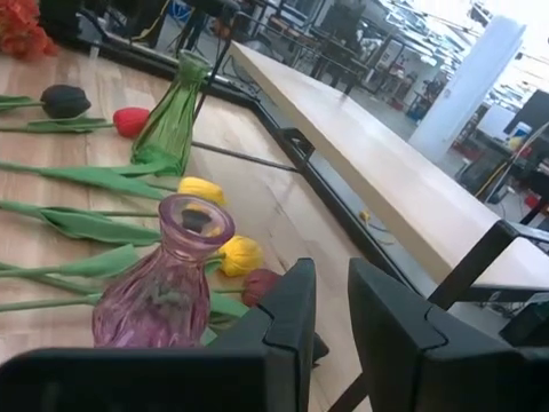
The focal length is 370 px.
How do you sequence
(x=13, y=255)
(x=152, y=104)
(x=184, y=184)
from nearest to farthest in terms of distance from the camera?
1. (x=13, y=255)
2. (x=184, y=184)
3. (x=152, y=104)

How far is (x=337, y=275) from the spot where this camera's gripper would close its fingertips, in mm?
317

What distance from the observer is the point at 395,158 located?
1.096 feet

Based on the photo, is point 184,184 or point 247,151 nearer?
point 184,184

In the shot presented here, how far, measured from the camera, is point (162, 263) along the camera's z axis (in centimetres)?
18.8

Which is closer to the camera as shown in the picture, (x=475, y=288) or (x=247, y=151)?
(x=475, y=288)

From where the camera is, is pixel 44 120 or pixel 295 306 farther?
pixel 44 120

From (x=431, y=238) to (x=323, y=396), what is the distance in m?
0.15

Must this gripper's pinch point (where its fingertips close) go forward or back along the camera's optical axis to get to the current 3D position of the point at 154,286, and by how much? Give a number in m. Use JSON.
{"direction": "forward", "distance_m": 0.079}

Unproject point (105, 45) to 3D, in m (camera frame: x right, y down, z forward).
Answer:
(-0.284, -0.271, 0.638)

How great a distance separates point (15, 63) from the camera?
470mm

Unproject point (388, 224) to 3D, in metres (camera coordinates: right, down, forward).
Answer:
(0.068, 0.011, 0.218)

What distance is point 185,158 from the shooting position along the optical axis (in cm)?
42.9

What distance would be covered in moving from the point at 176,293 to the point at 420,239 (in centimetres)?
13.1

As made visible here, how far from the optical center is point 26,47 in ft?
1.59

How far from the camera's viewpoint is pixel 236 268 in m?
0.31

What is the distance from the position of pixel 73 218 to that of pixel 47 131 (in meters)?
0.15

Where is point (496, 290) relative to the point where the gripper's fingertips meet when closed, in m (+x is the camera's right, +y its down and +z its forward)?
(0.101, 0.026, 0.079)

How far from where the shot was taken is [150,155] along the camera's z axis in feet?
1.34

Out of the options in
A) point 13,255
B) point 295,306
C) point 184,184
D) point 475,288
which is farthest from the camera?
point 184,184

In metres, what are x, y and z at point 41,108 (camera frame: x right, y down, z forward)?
(-0.252, -0.106, 0.413)

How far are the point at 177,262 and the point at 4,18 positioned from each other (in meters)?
0.45

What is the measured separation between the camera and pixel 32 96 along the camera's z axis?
16.64 inches

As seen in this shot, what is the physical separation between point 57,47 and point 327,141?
0.51 m

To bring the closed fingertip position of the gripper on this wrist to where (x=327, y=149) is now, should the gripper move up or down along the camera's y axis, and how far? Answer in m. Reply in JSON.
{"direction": "up", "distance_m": 0.061}

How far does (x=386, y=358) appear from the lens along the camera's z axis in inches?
2.86

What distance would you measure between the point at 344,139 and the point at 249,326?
0.26 m
